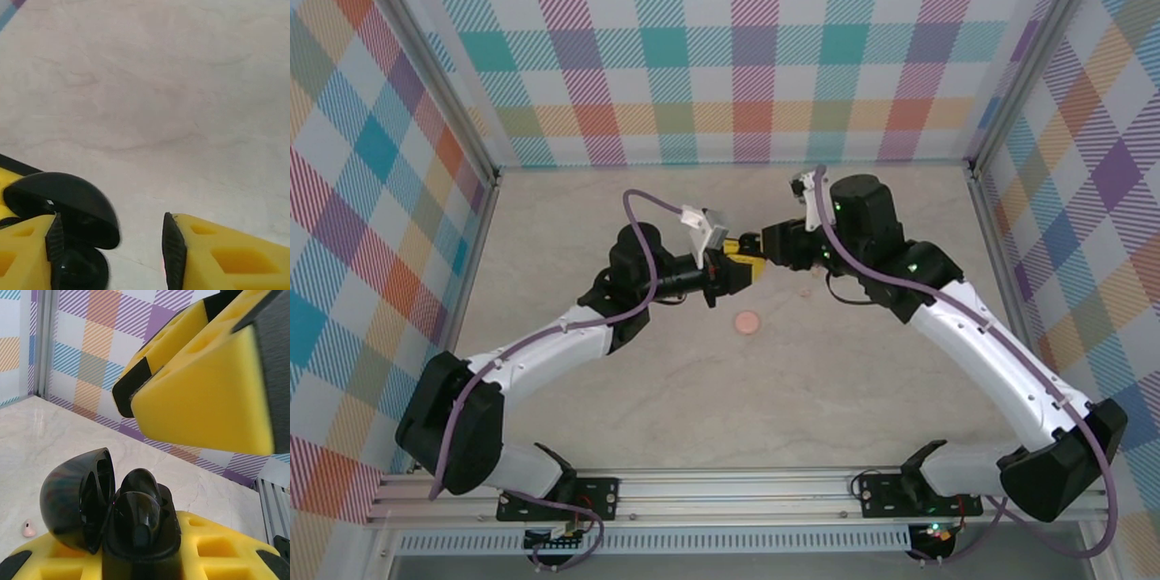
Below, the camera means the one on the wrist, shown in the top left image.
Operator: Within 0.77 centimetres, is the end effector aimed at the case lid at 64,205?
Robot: no
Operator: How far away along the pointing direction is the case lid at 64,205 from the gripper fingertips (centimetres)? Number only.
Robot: 1.9
